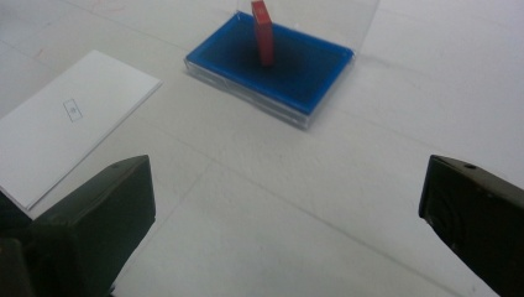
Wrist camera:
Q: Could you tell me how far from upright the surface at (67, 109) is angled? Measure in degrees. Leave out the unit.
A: 89
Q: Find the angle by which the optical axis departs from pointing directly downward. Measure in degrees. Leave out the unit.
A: 32
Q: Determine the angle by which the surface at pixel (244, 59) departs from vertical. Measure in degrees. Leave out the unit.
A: 89
